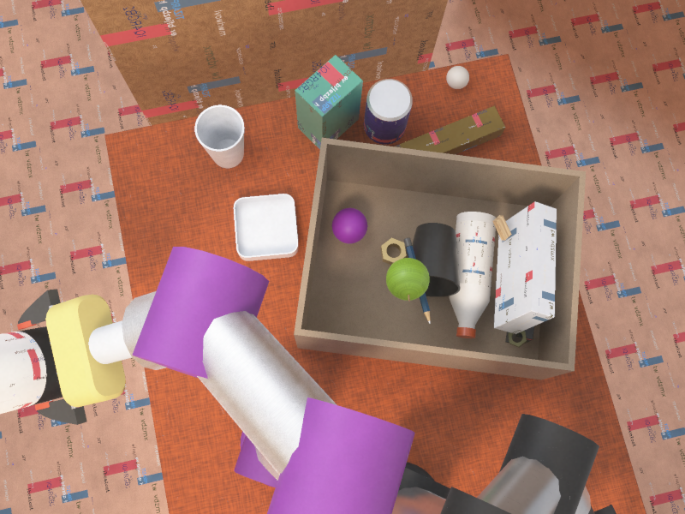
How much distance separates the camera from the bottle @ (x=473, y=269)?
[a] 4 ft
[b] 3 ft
a
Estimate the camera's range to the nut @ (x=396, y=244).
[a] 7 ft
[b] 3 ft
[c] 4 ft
c
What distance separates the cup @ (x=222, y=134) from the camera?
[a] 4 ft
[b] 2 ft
a
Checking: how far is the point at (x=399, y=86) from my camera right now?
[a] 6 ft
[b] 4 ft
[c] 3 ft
b
